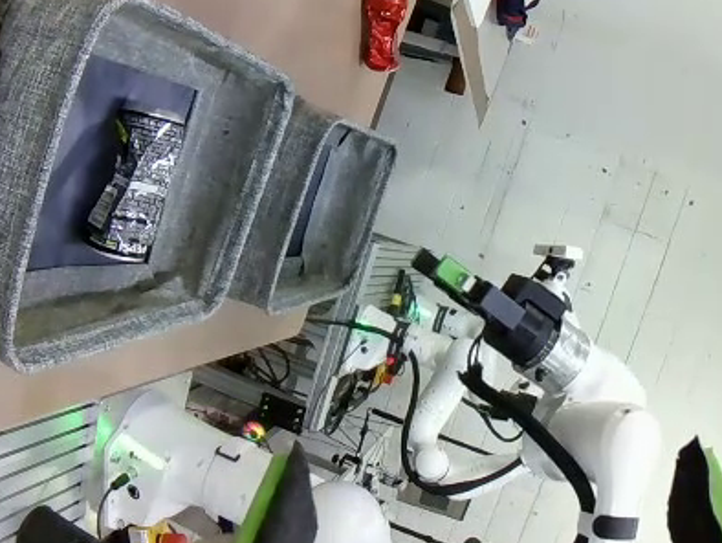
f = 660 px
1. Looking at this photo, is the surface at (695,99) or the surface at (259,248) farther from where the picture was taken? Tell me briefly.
Looks like the surface at (695,99).
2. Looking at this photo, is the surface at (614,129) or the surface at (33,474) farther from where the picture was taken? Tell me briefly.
Looks like the surface at (614,129).
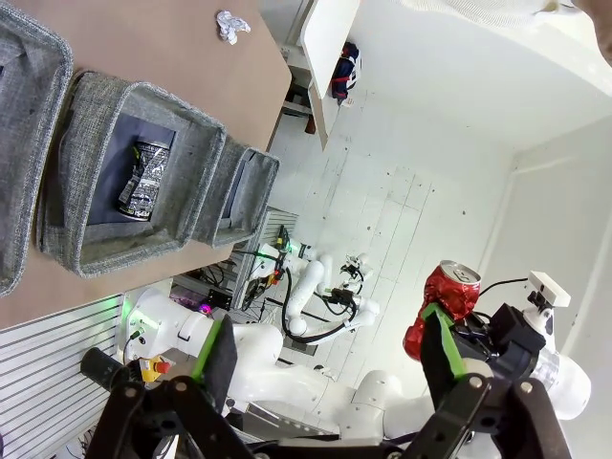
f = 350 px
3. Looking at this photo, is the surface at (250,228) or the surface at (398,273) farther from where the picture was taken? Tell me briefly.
Looks like the surface at (398,273).
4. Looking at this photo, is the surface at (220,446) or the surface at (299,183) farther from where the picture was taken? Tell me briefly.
Looks like the surface at (299,183).
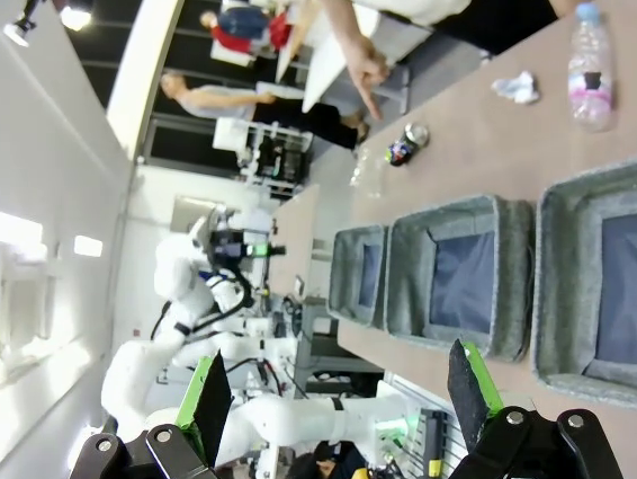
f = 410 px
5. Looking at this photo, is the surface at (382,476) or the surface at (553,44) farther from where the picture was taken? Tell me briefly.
Looks like the surface at (382,476).
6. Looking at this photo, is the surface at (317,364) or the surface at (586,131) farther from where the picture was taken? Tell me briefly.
Looks like the surface at (317,364).
